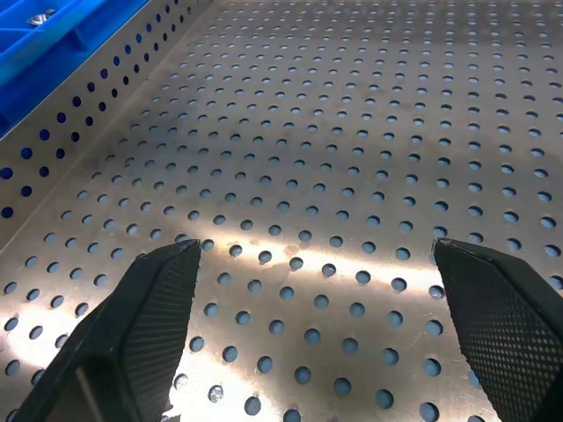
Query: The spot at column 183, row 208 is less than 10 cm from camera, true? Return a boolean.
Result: false
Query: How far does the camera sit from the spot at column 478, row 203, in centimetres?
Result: 17.8
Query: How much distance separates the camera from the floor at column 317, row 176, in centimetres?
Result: 20.2
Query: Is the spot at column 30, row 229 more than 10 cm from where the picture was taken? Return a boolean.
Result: true
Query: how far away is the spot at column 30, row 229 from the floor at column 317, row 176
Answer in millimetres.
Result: 172
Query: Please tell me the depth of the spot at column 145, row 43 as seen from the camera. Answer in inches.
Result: 10.9
